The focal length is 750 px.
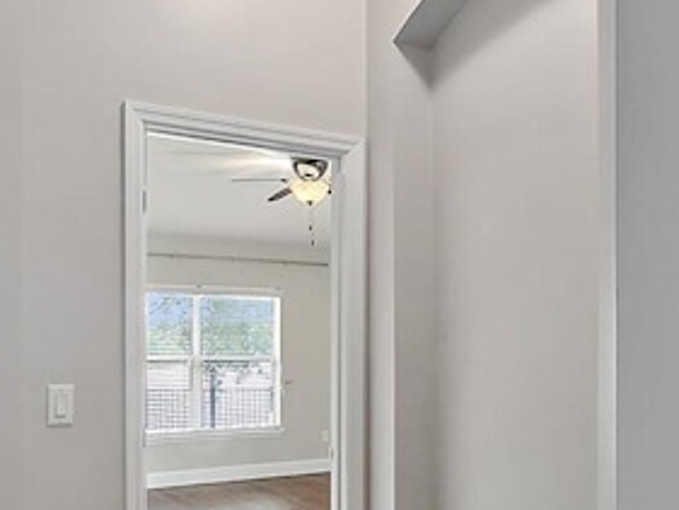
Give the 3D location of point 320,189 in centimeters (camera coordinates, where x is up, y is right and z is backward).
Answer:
(37, -12, -443)

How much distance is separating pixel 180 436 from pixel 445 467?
5.35m

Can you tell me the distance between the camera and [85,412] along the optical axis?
2.17 metres

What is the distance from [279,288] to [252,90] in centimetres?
572

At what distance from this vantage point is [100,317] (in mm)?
2233

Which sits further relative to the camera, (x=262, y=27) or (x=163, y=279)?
(x=163, y=279)

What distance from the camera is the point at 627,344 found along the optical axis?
0.98 ft

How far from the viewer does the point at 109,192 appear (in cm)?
229

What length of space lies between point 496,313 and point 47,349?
1.38 m

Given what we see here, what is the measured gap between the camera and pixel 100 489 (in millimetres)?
2168

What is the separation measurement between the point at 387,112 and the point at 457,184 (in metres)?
0.36

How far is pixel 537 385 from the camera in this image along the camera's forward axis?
2.22m

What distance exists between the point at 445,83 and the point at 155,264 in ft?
17.1

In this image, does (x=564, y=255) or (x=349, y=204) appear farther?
(x=349, y=204)

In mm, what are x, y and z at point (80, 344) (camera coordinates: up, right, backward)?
(-270, -774, -2190)

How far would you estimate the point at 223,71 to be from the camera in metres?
2.55

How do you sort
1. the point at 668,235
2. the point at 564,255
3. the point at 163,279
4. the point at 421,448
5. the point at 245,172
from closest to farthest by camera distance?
the point at 668,235
the point at 564,255
the point at 421,448
the point at 245,172
the point at 163,279

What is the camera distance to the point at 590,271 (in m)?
2.09

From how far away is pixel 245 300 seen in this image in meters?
8.06

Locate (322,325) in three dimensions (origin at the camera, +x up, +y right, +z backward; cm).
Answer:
(-81, -20, -843)

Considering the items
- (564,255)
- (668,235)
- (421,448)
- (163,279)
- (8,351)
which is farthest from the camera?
(163,279)

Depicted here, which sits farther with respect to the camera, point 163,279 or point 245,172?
point 163,279

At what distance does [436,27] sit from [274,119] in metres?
0.65
